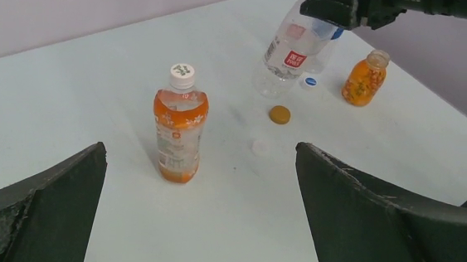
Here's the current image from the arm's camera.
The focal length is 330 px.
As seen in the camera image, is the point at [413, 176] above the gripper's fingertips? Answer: No.
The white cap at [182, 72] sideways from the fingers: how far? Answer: 2.4 cm left.
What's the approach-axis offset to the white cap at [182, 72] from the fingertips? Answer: 19.5 cm.
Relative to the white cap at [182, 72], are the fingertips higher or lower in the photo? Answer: Lower.
